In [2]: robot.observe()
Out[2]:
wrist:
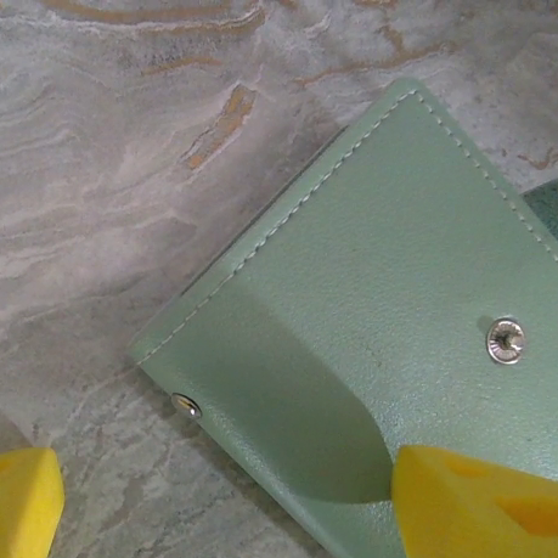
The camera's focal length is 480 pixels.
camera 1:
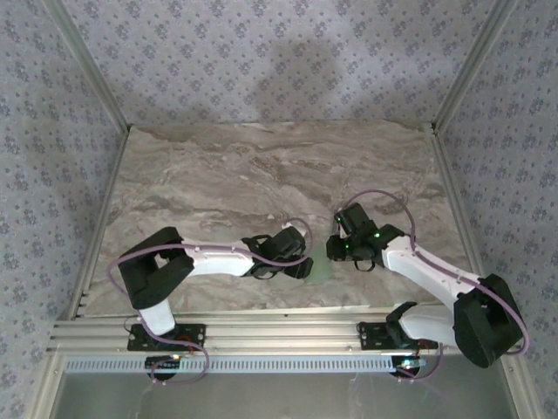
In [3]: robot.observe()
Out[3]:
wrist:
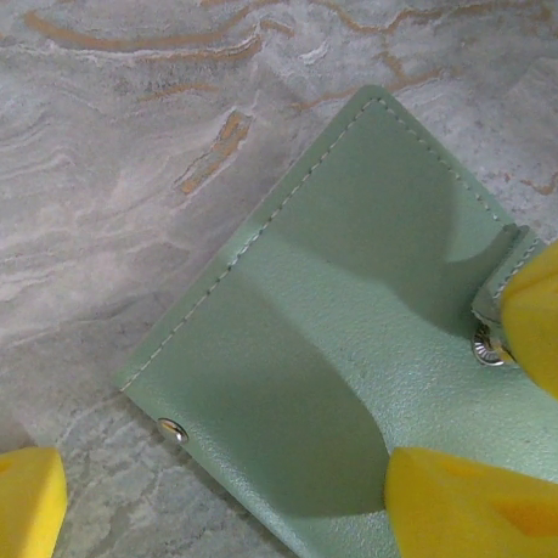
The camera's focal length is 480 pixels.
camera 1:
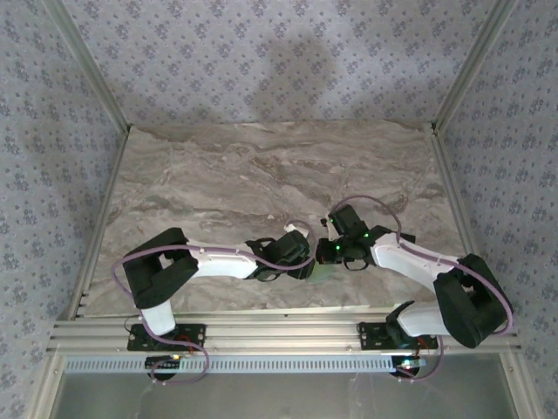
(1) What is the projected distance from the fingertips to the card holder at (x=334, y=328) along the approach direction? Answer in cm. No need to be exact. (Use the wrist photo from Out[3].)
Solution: 1 centimetre.
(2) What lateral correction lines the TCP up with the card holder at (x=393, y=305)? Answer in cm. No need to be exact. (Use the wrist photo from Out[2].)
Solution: Right 3 centimetres.
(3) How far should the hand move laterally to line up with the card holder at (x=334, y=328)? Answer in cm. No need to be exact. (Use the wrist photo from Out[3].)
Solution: Right 2 centimetres.
